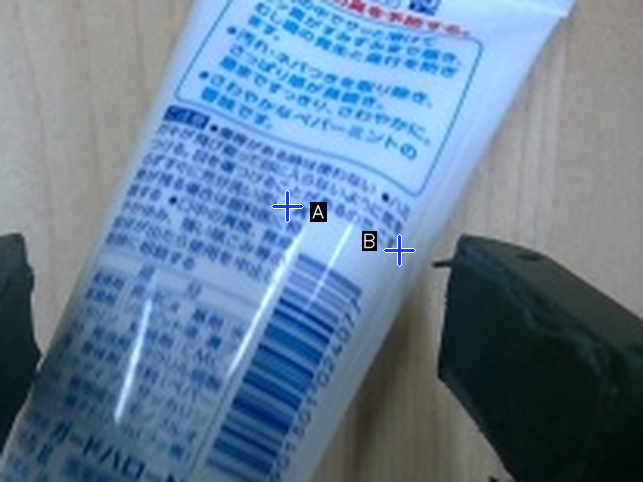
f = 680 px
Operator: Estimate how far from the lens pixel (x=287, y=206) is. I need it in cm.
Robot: 10.0
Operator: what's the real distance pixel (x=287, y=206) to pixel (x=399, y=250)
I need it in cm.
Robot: 1.8
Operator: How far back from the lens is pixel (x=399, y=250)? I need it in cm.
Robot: 10.4
